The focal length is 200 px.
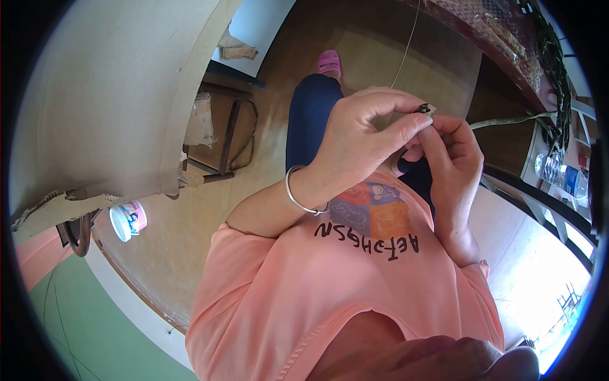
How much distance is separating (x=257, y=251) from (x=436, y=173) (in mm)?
224

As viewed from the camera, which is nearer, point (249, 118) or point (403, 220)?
point (403, 220)

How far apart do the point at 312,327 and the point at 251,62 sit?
0.714 metres

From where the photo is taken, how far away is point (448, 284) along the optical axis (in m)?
0.159

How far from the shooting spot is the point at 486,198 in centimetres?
74.5

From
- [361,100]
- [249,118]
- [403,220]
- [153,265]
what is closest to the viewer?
[361,100]

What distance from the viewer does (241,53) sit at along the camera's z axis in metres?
0.407

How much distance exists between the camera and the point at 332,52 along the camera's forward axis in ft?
2.169

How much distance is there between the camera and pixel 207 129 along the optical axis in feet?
1.351

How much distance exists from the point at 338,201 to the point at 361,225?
0.172 feet

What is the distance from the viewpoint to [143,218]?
1.250m

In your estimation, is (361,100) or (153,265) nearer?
(361,100)

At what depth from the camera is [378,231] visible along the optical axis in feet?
0.841

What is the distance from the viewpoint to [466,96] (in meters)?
0.585

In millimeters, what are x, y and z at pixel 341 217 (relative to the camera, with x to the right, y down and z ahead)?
(46, 38, 260)

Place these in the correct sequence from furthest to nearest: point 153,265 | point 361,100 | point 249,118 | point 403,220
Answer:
point 153,265, point 249,118, point 403,220, point 361,100

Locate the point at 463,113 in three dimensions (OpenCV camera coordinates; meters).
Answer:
(0.682, -0.331, 0.598)

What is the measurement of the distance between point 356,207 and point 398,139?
0.551 feet

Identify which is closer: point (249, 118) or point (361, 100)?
point (361, 100)

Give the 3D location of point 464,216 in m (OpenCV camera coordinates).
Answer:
(0.155, 0.027, 0.146)

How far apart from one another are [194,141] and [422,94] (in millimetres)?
848

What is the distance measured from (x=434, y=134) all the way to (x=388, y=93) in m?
0.054

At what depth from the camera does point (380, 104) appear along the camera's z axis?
0.444 ft
